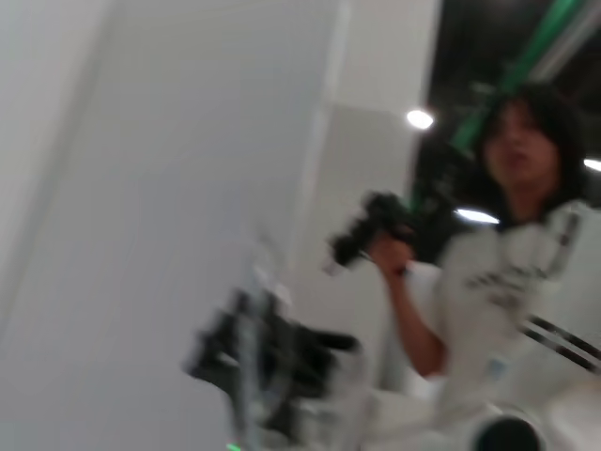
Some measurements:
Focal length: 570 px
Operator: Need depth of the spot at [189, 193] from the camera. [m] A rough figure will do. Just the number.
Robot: 0.87
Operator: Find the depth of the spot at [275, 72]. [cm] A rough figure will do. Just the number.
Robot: 94
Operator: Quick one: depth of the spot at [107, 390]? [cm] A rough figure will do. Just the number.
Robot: 78
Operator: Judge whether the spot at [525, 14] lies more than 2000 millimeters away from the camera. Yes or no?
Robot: yes
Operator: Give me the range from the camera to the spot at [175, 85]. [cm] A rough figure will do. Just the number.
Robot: 92
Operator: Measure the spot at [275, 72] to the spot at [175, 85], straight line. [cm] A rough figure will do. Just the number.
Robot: 16
